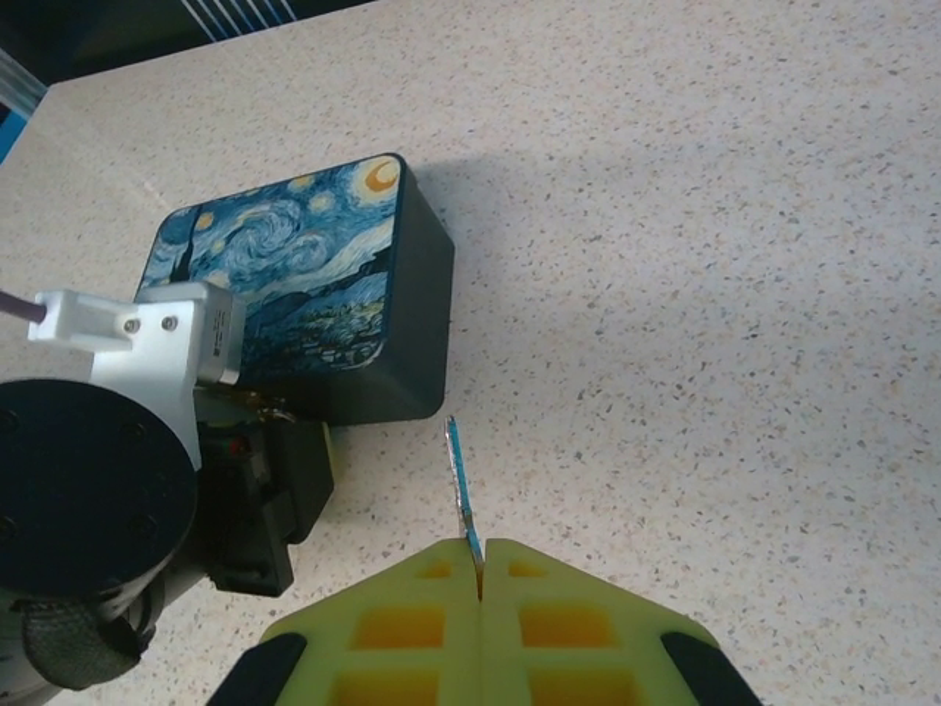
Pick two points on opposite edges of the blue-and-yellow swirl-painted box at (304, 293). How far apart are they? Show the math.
Physical size ~ 14.1 cm
Edges: (276, 184), (338, 423)
Apparent size = sqrt((338 - 276)**2 + (423 - 184)**2) = 247 px
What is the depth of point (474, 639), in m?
0.063
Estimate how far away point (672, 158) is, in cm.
33.7
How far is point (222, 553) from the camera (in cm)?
23.6
